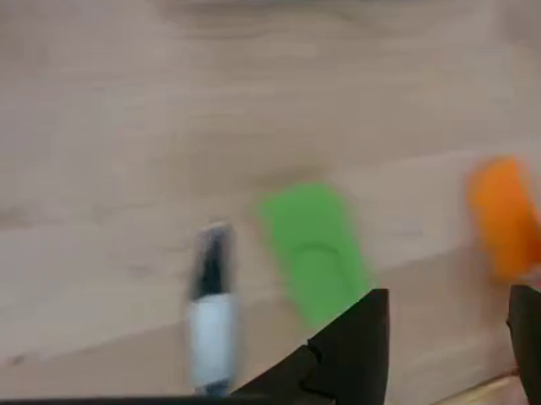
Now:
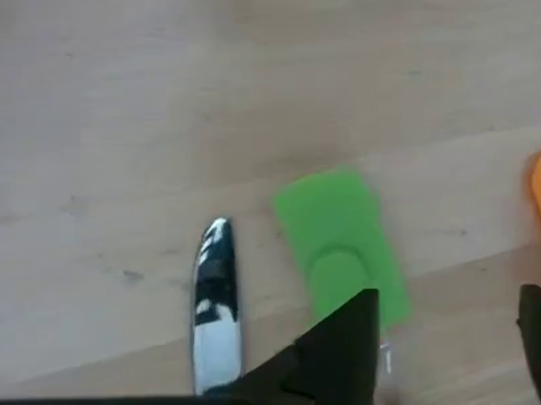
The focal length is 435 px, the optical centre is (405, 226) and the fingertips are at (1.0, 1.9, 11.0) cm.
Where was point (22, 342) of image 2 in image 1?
[47, 324]
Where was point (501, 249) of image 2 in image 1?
[447, 248]
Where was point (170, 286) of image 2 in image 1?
[170, 278]
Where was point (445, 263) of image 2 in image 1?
[402, 260]
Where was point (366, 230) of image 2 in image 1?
[338, 233]
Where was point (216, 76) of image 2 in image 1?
[208, 107]
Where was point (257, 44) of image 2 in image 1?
[243, 82]
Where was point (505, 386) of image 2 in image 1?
[454, 364]
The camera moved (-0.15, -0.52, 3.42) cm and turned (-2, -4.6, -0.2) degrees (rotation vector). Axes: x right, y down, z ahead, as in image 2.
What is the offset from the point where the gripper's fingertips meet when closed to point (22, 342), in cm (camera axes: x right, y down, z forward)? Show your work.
In image 1: (47, 324)
Lens distortion: small
With the camera's turn undone = (47, 324) rotated by (2, 4.6, 0.2) degrees = (104, 302)
Parallax in x = 104 - 22 = 82 px
Pixels from centre = 104 - 405 = -301 px
Depth = (focal length * move right - pixels from centre * move ahead) / parallax = (435 * (-0.15) - (-301) * 3.42) / 82 = (-65.25 - (-1029.42)) / 82 = 964.17 / 82 = 11.8 cm
Right of the camera = (x - centre x) * depth / focal length = (22 - 405) * 11.8 / 435 = -10.4 cm
Down from the camera = (y - centre y) * depth / focal length = (342 - 226) * 11.8 / 435 = 3.1 cm
From the fingertips = (right, down, depth) - fingertips = (-10.4, 3.1, 11.8) - (1.0, 1.9, 11.0) = (-11.4, 1.2, 0.8) cm
Is that point where the fingertips would close? no
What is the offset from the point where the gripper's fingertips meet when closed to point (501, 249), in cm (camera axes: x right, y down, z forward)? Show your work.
In image 1: (447, 248)
Lens distortion: small
With the camera's turn undone = (447, 248) rotated by (2, 4.6, 0.2) degrees = (482, 233)
Parallax in x = 482 - 501 = -19 px
Pixels from centre = 482 - 405 = 77 px
Depth = (focal length * move right - pixels from centre * move ahead) / parallax = (435 * (-0.15) - 77 * 3.42) / (-19) = (-65.25 - 263.34) / (-19) = -328.59 / (-19) = 17.3 cm
Right of the camera = (x - centre x) * depth / focal length = (501 - 405) * 17.3 / 435 = 3.8 cm
Down from the camera = (y - centre y) * depth / focal length = (249 - 226) * 17.3 / 435 = 0.9 cm
From the fingertips = (right, down, depth) - fingertips = (3.8, 0.9, 17.3) - (1.0, 1.9, 11.0) = (2.8, -1.0, 6.3) cm
Is that point where the fingertips would close? no
